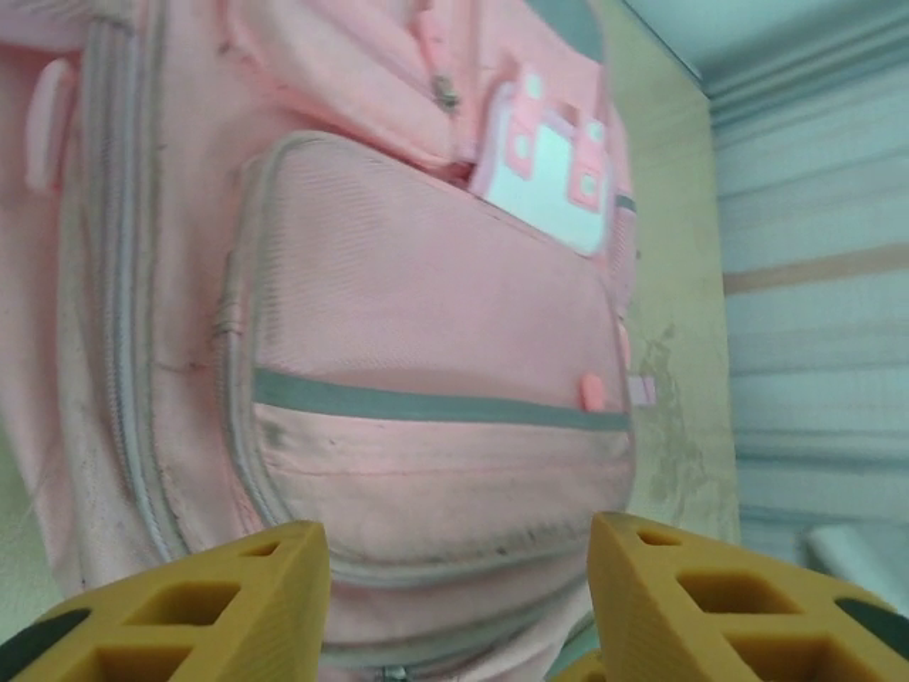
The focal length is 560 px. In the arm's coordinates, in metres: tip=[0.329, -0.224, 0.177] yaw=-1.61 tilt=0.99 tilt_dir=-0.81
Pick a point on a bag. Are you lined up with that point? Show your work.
Bag: at (335, 223)
Where the gripper would land if lowered vertically: (222, 500)
Offset right in the picture ≈ 0.029 m
Offset up in the picture ≈ 0.088 m
Picture right, in the arm's axes = (cos(yaw), sin(yaw)) = (cos(-1.61), sin(-1.61)) = (-0.039, -0.999)
Picture up, in the arm's axes = (-sin(yaw), cos(yaw)) = (0.999, -0.039)
Move = offset right × picture right + offset up × picture up = 0.029 × (-0.039, -0.999) + 0.088 × (0.999, -0.039) = (0.087, -0.032) m
New position = tip + move = (0.329, -0.224) + (0.087, -0.032) = (0.416, -0.256) m
Distance to move = √(0.087² + (-0.032)²) = 0.093 m
Lined up (within 0.02 m)? 0.093 ≥ 0.02, so no
